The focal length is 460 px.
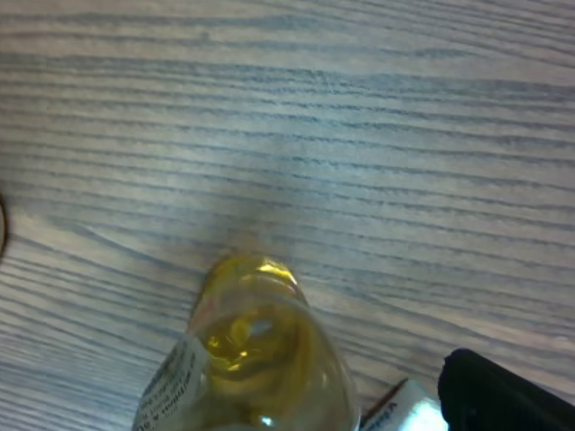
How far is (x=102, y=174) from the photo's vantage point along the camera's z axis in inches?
8.20

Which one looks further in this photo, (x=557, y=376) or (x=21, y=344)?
(x=557, y=376)

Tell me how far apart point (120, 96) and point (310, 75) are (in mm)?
90

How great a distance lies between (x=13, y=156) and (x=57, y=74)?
0.045m

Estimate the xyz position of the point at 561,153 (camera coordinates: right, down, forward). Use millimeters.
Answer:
(124, -29, 227)

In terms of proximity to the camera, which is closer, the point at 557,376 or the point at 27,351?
the point at 27,351

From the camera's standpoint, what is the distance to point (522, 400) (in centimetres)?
7.9

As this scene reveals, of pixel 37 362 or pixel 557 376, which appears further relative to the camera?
pixel 557 376

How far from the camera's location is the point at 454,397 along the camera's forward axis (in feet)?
0.323

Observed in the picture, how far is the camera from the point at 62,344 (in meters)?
0.208

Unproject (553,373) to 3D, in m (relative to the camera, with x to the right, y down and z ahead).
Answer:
(0.119, 0.072, 0.228)

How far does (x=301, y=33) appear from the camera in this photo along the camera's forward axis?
216mm

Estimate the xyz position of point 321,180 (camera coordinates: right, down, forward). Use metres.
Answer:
(0.015, -0.017, 0.217)

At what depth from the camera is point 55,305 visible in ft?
0.680

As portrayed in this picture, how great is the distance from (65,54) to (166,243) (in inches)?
4.08

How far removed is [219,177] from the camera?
0.213 m

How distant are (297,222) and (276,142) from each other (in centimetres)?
3.9

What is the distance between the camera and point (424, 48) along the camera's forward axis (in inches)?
8.71

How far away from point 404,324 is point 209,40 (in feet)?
0.528

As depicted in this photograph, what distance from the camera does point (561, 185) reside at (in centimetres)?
22.7

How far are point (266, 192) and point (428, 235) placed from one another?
3.04 inches
